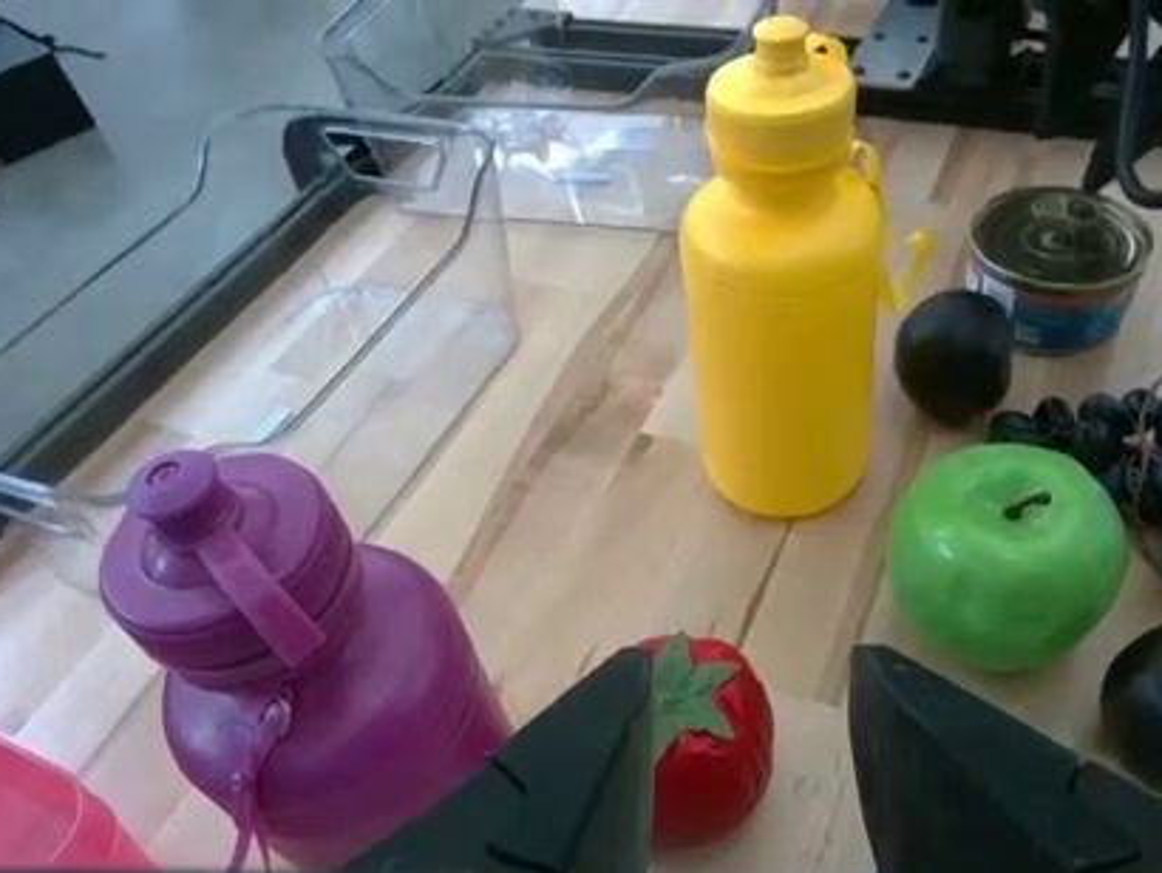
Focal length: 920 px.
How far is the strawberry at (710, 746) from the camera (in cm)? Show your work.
Real size ≈ 6.3 cm
Edges: (703, 640), (718, 840)
Size in pixels = √((718 − 703)² + (840 − 640)²) = 201 px
Depth = focal length × real size ÷ size in pixels = 920 × 6.3 ÷ 201 = 28.8 cm
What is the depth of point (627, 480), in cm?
42.7
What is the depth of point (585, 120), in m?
0.645
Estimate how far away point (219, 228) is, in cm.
233.5
